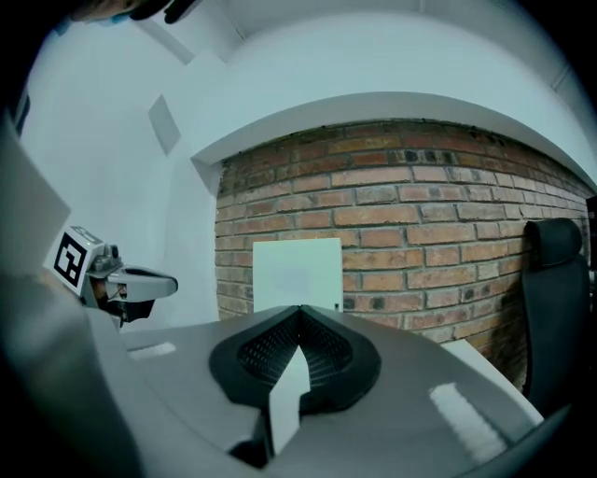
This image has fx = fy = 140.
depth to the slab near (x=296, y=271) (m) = 0.33
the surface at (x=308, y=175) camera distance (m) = 0.42
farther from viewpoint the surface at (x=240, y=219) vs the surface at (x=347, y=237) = surface at (x=240, y=219)
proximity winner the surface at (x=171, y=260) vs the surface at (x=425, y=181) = surface at (x=425, y=181)
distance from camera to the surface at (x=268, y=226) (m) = 0.45
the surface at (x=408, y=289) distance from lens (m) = 0.30
